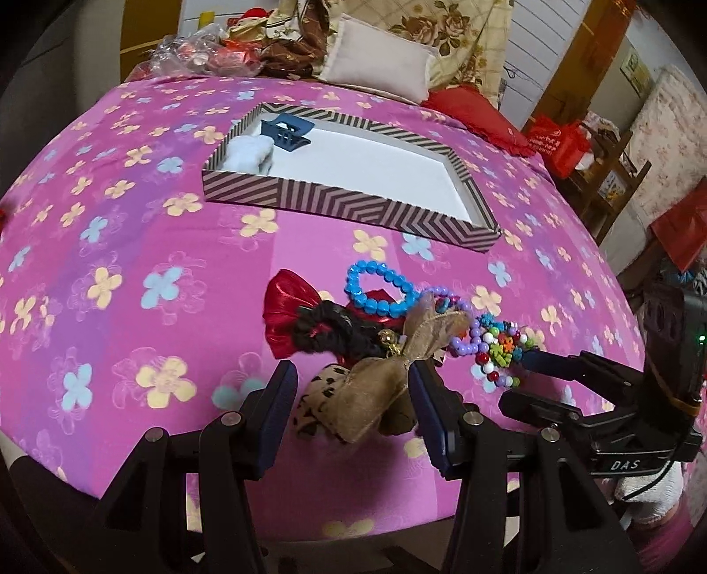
What's the 3D distance the black scrunchie located at [329, 329] to the striped tray located at [348, 201] in mm? Leave out the unit.
Answer:
133
Need the closer of the tan ribbon bow located at [393, 366] and the red satin bow located at [283, 309] to the camera.
Answer:
tan ribbon bow
Tell me how far into the scene the black scrunchie located at [329, 329] sits, measured from the camera. I need it in mm. Leave out the unit.
Answer:
175
Estimate the distance from the camera to the striped tray located at [348, 201]. I need it in mm. Leave out the unit.
Answer:
247
Identify whichever of the spot at pixel [492, 130] and the spot at pixel [359, 267] lies farther from the camera.
Answer:
spot at pixel [492, 130]
